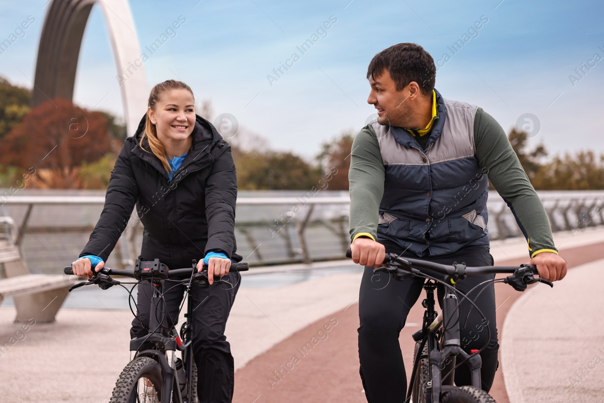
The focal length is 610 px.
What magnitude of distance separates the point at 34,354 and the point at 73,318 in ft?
5.51

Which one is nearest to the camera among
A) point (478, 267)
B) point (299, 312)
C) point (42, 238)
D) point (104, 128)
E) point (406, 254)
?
point (478, 267)

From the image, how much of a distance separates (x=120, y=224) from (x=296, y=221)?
8.90 meters

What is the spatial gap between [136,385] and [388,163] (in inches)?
56.8

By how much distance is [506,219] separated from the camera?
16.9 m

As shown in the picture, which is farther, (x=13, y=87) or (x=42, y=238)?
(x=13, y=87)

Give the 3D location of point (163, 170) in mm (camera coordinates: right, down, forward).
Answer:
(-705, -160, 3123)

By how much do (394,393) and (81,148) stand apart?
37.8 m

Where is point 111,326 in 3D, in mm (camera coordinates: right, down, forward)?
(-2076, 1365, 6695)

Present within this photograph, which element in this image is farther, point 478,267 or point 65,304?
point 65,304

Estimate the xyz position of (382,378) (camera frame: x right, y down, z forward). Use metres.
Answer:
(0.37, 0.81, 2.80)

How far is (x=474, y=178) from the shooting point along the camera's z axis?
2.86 meters

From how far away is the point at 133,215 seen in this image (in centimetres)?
970

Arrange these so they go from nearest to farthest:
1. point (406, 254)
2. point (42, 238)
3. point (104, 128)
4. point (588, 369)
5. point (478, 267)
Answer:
point (478, 267)
point (406, 254)
point (588, 369)
point (42, 238)
point (104, 128)

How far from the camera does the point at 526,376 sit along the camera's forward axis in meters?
4.54

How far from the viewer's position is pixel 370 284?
2844 mm

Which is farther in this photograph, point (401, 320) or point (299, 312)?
point (299, 312)

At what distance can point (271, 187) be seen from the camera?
42.1 m

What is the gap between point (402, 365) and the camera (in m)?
2.84

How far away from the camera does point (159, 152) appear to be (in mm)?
3160

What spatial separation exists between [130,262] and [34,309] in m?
3.09

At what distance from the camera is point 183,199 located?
3.18 metres

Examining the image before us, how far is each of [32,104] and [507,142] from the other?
36.5m
